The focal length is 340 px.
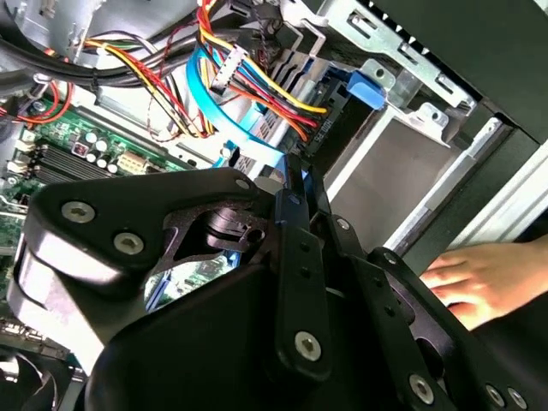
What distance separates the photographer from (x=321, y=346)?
0.218 ft

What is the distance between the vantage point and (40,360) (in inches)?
12.24

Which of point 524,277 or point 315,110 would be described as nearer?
point 315,110

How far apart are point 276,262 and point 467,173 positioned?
0.124m

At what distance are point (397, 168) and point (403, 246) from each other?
0.074 meters

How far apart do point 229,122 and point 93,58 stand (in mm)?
142

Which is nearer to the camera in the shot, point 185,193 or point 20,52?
point 185,193

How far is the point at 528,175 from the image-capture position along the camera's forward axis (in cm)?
37.2

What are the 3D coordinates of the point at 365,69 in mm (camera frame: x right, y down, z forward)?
(40, -58, 145)

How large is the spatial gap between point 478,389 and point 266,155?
11.6 cm

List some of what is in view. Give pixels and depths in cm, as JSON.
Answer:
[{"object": "open computer case", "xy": [480, 51], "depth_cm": 13.4}]

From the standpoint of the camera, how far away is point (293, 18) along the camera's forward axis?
21.1 centimetres

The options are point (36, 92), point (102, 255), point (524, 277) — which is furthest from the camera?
point (524, 277)

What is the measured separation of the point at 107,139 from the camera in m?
0.280

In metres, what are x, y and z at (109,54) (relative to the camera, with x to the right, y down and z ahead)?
(-0.108, -0.099, 0.222)

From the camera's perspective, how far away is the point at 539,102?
14.7 centimetres

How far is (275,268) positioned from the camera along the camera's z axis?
85 mm

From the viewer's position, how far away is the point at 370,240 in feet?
0.736
